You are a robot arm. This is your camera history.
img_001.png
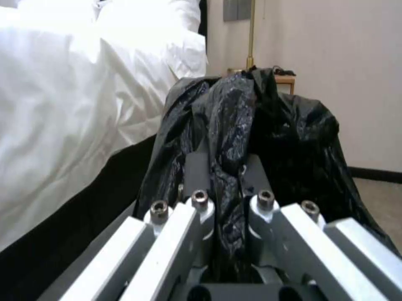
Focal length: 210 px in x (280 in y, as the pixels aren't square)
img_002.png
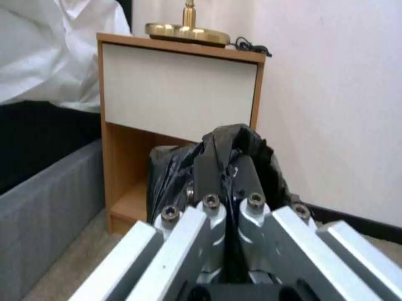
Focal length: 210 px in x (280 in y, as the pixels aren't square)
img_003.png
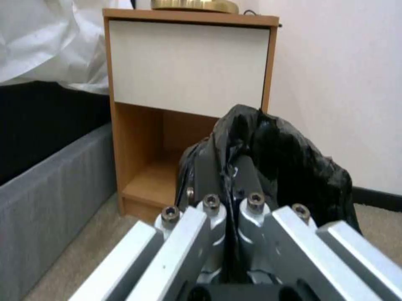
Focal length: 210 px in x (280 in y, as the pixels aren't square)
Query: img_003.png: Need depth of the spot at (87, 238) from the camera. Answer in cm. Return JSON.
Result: {"answer_cm": 56.0}
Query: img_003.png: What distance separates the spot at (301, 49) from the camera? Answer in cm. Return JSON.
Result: {"answer_cm": 67.9}
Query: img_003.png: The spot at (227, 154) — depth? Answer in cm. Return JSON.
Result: {"answer_cm": 12.4}
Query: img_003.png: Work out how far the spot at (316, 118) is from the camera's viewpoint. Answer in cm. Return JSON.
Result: {"answer_cm": 72.4}
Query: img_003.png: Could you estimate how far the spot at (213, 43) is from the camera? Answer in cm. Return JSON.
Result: {"answer_cm": 42.7}
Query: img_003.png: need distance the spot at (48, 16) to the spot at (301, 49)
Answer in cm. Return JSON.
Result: {"answer_cm": 69.1}
